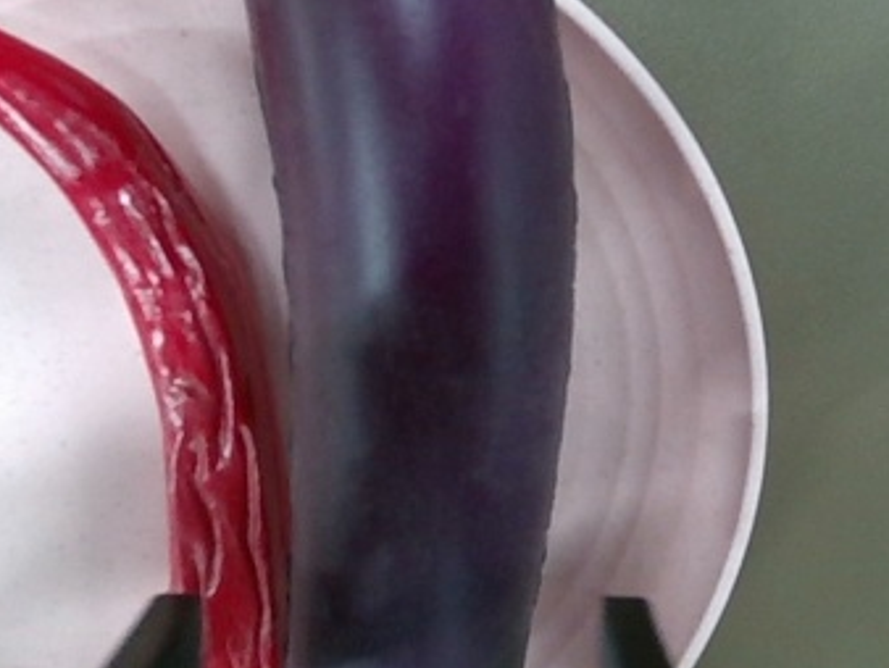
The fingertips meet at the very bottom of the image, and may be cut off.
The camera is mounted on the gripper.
Question: How far off is the red chili pepper from whoever took this picture, in metres? A rough figure will do. Tell me briefly.
Answer: Estimated at 0.17 meters.

Question: Relative to my fingertips, how far to the side is the red chili pepper, in metres? A rough figure will do. Answer in a sentence.
Answer: My estimate is 0.04 meters left.

Question: Let me know the depth of the purple eggplant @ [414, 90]. Give it in metres. A rough figure will do. Tell me briefly.
Answer: 0.11 meters.

Question: Homework: given the wrist camera view, must the robot's hand move up or down to point directly at the purple eggplant? Answer in a sentence.
Answer: Go up to aim at the purple eggplant.

